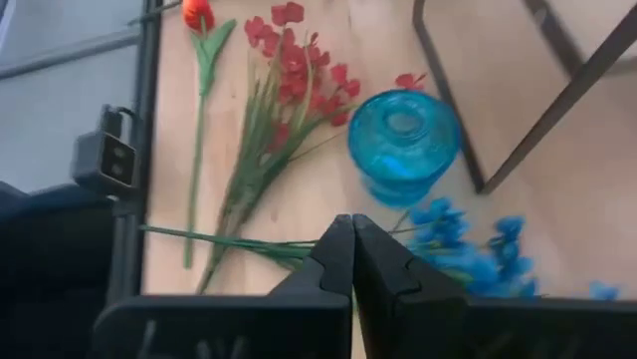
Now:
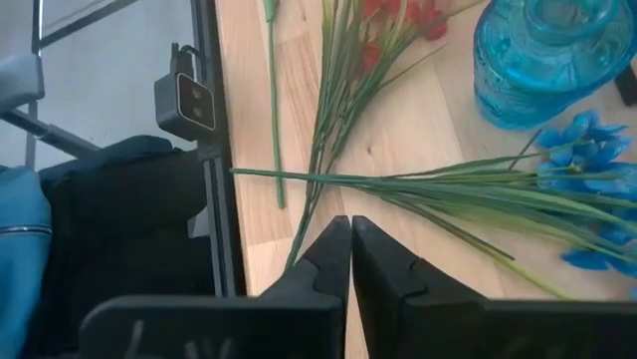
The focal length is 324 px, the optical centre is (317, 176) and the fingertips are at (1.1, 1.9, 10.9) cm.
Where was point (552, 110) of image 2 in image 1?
[414, 194]
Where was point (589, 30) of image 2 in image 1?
[421, 136]
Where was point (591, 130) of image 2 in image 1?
[444, 213]
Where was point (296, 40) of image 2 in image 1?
[223, 114]
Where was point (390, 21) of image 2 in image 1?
[299, 108]
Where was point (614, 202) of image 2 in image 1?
[460, 275]
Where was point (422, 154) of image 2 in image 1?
[321, 224]
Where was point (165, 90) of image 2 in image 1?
[87, 146]
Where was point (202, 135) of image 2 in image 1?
[118, 191]
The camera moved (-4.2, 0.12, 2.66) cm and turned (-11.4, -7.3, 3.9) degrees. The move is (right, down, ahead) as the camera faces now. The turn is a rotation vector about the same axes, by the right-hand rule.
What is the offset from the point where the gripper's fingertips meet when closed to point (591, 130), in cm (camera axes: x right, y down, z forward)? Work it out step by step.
Match in image 1: (444, 213)
Lens distortion: small
With the camera's turn undone = (444, 213) rotated by (11.4, 7.3, -3.9) degrees = (495, 138)
Shift in x = 495 − 591 = -96 px
Pixels from centre = 495 − 317 = 178 px
Depth = (focal length × move right − pixels from centre × move ahead) / shift = (324 × (-4.2) − 178 × 2.66) / (-96) = (-1360.8 − 473.48) / (-96) = -1834.28 / (-96) = 19.1 cm
Right of the camera ≈ 16.4 cm
Down from the camera ≈ -2.8 cm
Offset = (right, down, depth) − fingertips = (16.4, -2.8, 19.1) − (1.1, 1.9, 10.9) = (15.3, -4.7, 8.2) cm
If I closed now, would that point be between the fingertips? no
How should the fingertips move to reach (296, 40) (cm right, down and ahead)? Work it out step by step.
Match in image 1: (223, 114)
Lens distortion: small
With the camera's turn undone = (223, 114) rotated by (11.4, 7.3, -3.9) degrees = (256, 52)
Shift in x = 256 − 296 = -40 px
Pixels from centre = 256 − 317 = -61 px
Depth = (focal length × move right − pixels from centre × move ahead) / shift = (324 × (-4.2) − (-61) × 2.66) / (-40) = (-1360.8 − (-162.26)) / (-40) = -1198.54 / (-40) = 30.0 cm
Right of the camera = (x − centre x) × depth / focal length = (296 − 317) × 30.0 / 324 = -1.9 cm
Down from the camera = (y − centre y) × depth / focal length = (40 − 176) × 30.0 / 324 = -12.6 cm
Offset = (right, down, depth) − fingertips = (-1.9, -12.6, 30.0) − (1.1, 1.9, 10.9) = (-3.0, -14.5, 19.1) cm
If I closed now, would that point be between the fingertips? no
